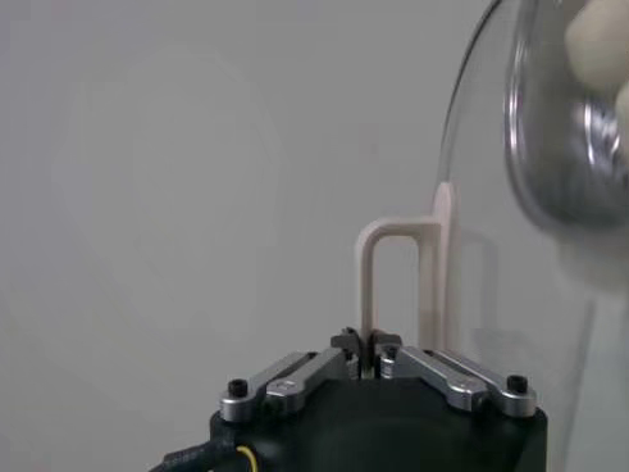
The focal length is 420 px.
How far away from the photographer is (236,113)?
53.3cm

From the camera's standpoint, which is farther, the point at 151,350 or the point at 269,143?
the point at 151,350

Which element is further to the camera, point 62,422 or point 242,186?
point 62,422

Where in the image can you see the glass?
(620, 295)

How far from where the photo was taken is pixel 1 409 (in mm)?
583

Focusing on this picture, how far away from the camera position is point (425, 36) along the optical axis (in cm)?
51.0

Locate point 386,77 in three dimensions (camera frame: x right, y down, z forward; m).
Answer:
(0.090, -0.196, 0.518)

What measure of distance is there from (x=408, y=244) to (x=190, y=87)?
0.337 m

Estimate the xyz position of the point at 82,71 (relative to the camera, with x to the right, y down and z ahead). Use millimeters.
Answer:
(-286, -203, 538)

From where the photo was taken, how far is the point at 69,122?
1.790 feet

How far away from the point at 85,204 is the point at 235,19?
0.979 ft

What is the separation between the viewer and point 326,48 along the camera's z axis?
0.518 m

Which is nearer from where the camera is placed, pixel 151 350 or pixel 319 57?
pixel 319 57

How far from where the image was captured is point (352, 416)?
5.69 inches

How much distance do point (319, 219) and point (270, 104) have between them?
0.510ft

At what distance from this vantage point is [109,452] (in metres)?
0.597

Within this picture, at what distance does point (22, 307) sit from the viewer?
56.7cm

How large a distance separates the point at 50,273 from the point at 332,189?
0.380 metres
